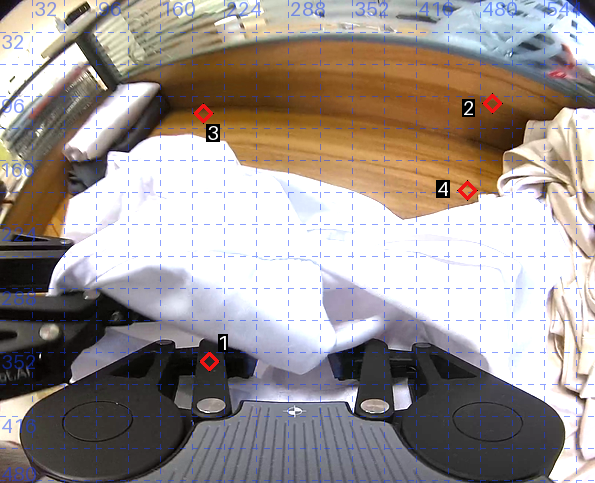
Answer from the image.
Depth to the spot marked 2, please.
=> 0.255 metres
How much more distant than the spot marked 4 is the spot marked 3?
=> 0.242 metres
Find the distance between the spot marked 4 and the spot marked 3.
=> 0.542 metres
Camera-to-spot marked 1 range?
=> 0.076 metres
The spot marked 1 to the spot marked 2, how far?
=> 0.419 metres
